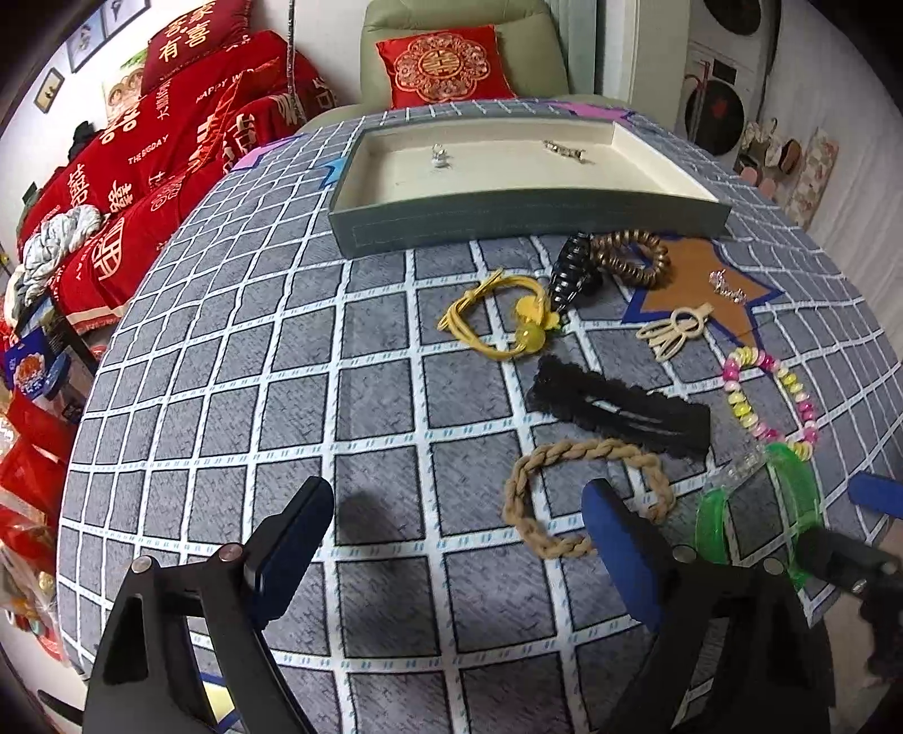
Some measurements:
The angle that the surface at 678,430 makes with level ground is 12 degrees.
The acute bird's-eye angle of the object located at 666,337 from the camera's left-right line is 22 degrees.
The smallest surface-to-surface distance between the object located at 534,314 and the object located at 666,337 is 4.2 centimeters.
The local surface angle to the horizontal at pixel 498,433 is 0 degrees.
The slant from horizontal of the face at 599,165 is 1 degree.
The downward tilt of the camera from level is 54 degrees.
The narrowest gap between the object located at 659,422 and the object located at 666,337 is 2.3 centimeters.
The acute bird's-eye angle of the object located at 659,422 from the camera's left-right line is 22 degrees.
